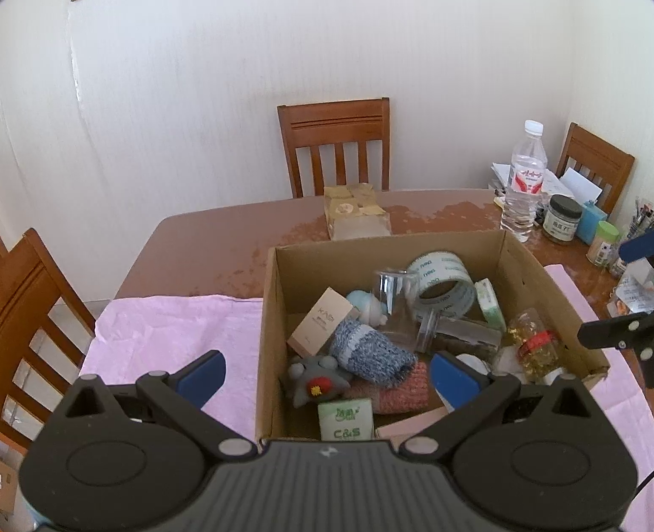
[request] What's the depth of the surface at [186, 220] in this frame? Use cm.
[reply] 63 cm
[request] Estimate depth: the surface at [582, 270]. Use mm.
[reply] 432 mm
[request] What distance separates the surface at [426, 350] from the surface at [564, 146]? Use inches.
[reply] 53 in
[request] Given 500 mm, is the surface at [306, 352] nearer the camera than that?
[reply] yes
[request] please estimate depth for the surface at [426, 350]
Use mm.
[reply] 317 mm
